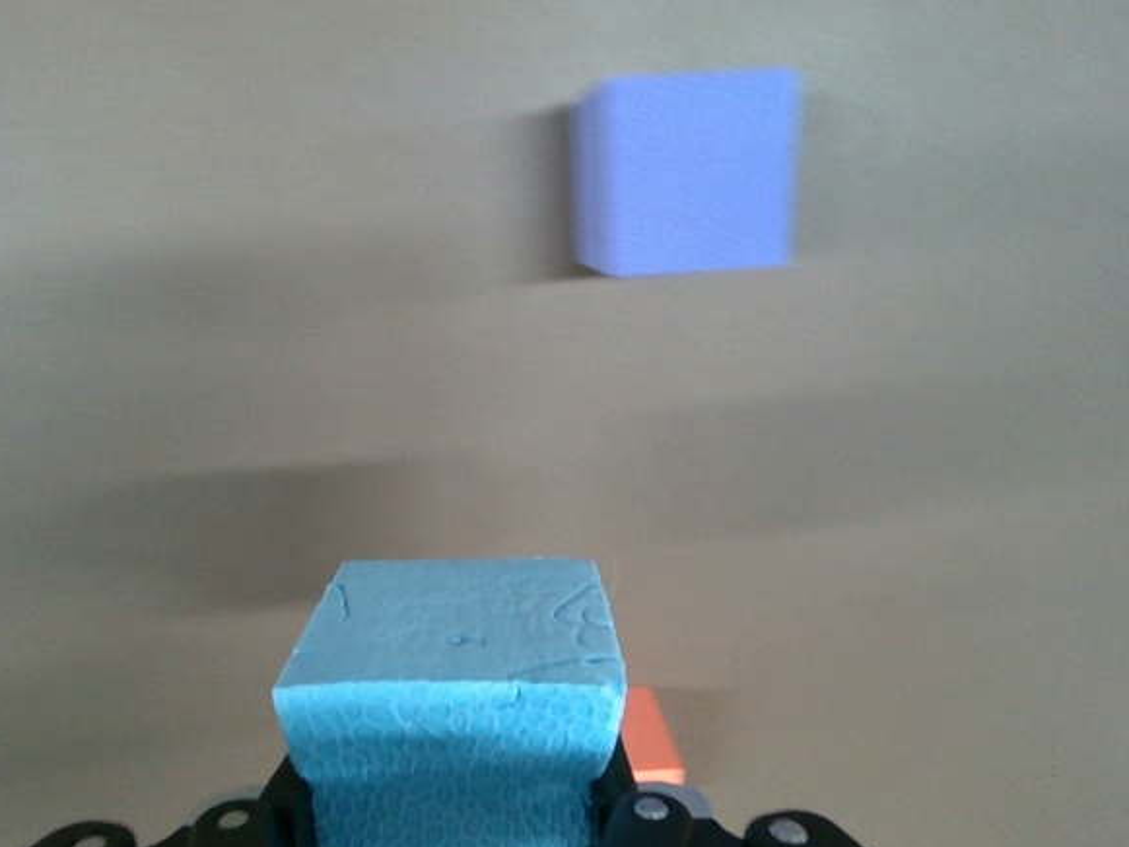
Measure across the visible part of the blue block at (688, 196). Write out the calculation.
Actual size ≈ 5.7 cm
Opposite edges: (684, 75), (691, 271)
Size in the image = √((691 - 684)² + (271 - 75)²) = 196 px
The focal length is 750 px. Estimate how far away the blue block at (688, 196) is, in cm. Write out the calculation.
Distance from the camera = focal length × actual size / size in the image = 750 × 5.7 / 196 = 21.8 cm
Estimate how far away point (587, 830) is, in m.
0.132
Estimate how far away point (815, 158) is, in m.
0.292
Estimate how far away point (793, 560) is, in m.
0.357
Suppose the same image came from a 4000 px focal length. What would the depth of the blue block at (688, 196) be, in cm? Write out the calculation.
Distance from the camera = focal length × actual size / size in the image = 4000 × 5.7 / 196 = 116.3 cm
